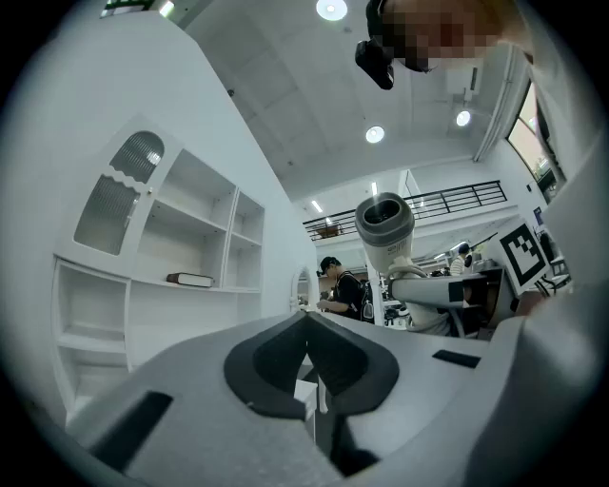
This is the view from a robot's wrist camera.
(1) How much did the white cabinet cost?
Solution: The photo can't show what the white cabinet cost.
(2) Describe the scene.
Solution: A gripper with black jaws points into a bright indoor space with a white cabinet on the left. People and equipment are visible in the background, below a railing. A person with a blurred face leans in at the top right.
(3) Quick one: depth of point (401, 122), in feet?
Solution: 11.6 ft.
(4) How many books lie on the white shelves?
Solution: Just one.
